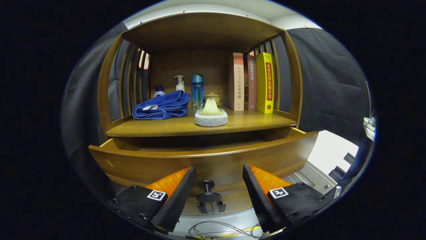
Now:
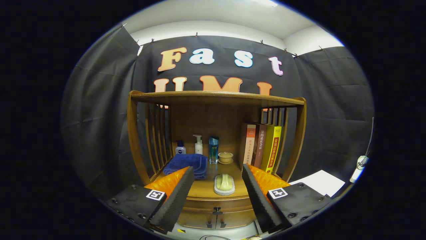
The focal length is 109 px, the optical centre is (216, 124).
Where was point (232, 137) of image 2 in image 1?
[219, 78]
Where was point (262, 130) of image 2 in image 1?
[250, 60]
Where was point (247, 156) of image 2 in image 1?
[238, 87]
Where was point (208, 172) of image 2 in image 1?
[190, 111]
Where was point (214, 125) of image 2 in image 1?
[198, 66]
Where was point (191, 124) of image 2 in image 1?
[173, 68]
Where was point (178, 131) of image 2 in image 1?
[158, 77]
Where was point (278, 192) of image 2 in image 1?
on the gripper
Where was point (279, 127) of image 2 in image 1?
[269, 54]
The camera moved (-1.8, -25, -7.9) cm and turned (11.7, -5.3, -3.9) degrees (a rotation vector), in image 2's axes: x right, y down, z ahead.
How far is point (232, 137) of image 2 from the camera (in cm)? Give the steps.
Same point in image 1: (219, 78)
Lens distortion: too large to triangulate
Estimated depth ~ 64.9 cm
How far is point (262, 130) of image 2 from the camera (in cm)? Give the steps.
Same point in image 1: (250, 60)
Lens distortion: too large to triangulate
Estimated depth ~ 47.7 cm
